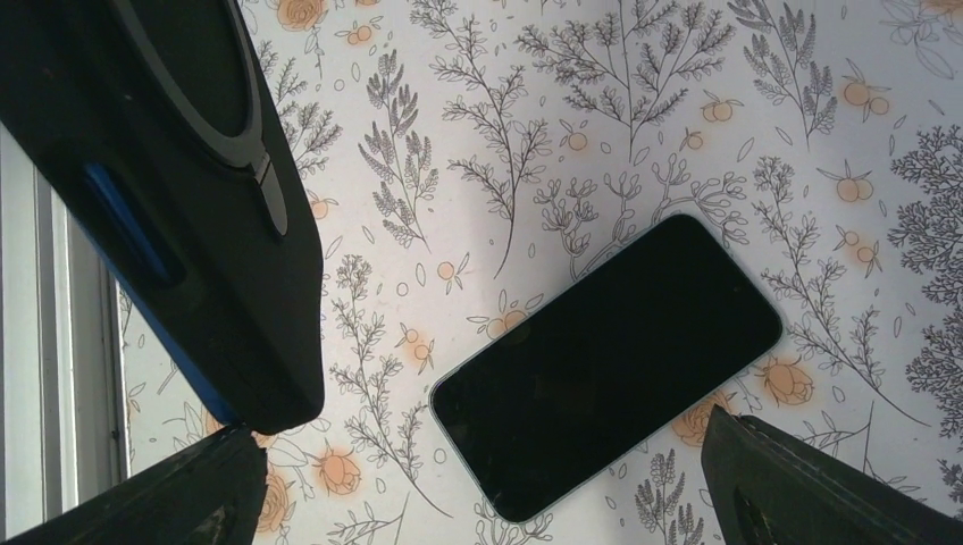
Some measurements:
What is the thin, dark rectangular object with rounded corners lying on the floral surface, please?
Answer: A smartphone
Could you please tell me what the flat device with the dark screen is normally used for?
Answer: It is normally used for making calls, sending messages and running apps.
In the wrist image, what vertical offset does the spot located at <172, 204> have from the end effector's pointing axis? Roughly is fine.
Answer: 52 mm up
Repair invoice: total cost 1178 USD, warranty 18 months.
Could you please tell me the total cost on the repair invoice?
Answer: 1178 USD
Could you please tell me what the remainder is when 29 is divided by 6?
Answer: The remainder is 5.
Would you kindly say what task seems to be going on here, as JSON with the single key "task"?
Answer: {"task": "handling a smartphone on a patterned surface"}
